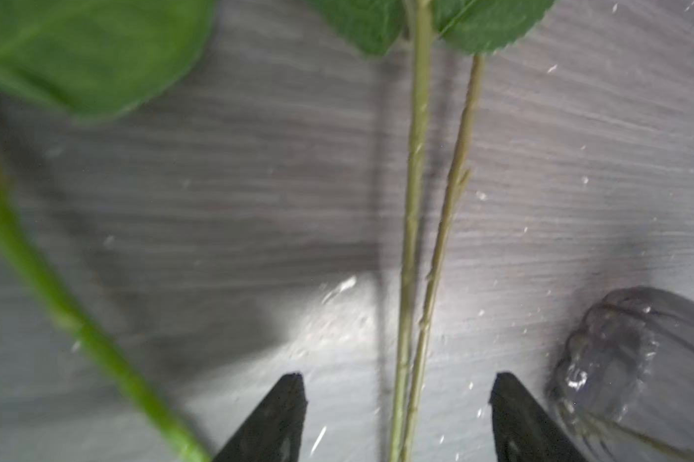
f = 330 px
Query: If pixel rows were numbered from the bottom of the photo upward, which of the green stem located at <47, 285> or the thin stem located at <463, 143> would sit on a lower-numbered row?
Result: The green stem
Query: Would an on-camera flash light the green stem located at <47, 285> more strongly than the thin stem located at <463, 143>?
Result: Yes
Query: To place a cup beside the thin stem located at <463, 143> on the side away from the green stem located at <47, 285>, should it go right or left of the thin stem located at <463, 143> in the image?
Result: Right
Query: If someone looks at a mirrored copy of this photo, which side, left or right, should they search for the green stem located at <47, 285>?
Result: Right
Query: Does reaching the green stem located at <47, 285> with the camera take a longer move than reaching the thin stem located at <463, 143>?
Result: No
